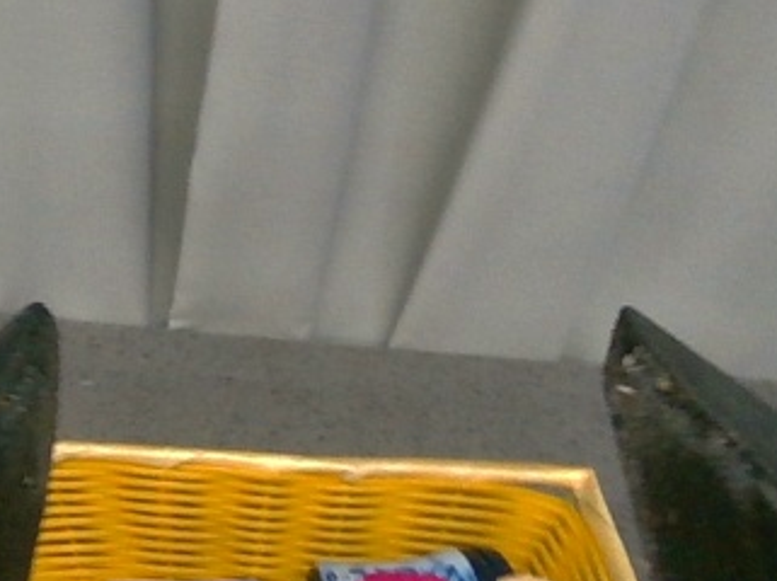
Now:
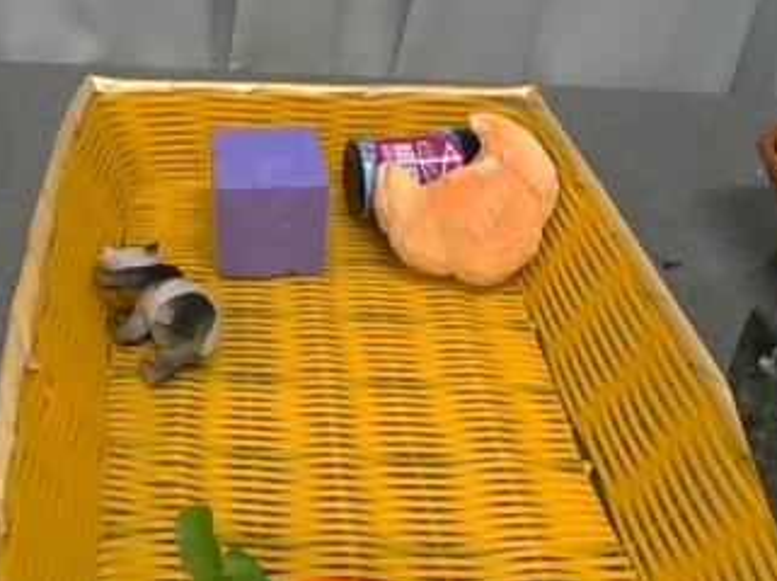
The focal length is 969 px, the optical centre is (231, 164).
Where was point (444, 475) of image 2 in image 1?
out of view
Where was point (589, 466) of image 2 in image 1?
out of view
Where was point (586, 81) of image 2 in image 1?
hidden
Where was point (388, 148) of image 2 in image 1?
out of view
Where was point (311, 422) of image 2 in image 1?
out of view
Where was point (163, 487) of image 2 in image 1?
out of view
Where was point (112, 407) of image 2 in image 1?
out of view
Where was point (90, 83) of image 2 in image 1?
out of view
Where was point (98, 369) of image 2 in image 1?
out of view
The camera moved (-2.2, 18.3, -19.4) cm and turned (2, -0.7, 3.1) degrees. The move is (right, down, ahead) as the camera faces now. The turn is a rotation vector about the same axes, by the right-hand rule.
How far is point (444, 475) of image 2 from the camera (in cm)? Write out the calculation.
Same point in image 1: out of view, so can't triangulate
Depth: about 42.1 cm
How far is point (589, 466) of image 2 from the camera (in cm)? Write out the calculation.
Same point in image 1: out of view, so can't triangulate
Depth: about 42.6 cm
